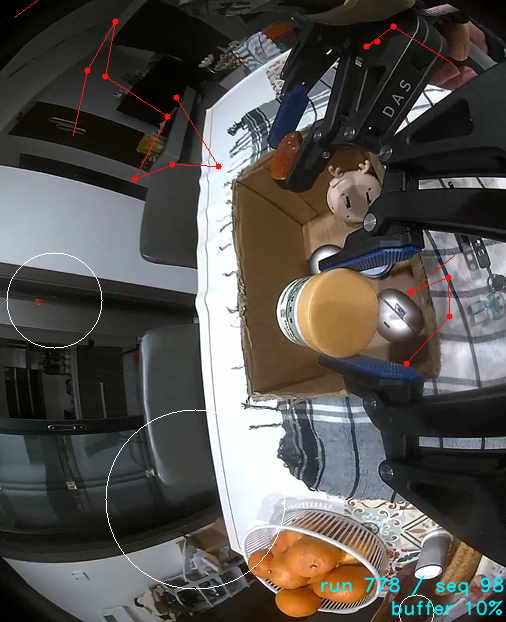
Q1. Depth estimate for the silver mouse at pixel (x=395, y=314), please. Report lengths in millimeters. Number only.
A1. 223

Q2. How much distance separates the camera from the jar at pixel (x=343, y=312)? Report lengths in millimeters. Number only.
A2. 98

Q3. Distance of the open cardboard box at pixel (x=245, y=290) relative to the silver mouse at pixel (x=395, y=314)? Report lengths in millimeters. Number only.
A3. 155

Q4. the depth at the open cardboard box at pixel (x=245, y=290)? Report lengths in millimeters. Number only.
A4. 211

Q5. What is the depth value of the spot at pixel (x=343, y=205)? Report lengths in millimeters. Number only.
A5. 248

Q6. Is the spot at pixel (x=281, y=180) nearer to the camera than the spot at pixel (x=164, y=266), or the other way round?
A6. spot at pixel (x=281, y=180)

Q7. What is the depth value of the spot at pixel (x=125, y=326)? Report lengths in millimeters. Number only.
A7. 1308

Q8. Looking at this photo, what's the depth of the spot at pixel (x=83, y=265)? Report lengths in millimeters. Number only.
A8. 954

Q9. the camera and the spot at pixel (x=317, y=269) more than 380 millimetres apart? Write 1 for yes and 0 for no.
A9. 0

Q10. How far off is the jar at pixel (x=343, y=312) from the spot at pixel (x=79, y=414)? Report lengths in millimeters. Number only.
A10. 3157

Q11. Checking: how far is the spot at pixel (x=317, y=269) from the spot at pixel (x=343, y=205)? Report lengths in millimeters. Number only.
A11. 87

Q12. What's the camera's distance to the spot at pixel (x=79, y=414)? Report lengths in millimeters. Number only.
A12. 2003

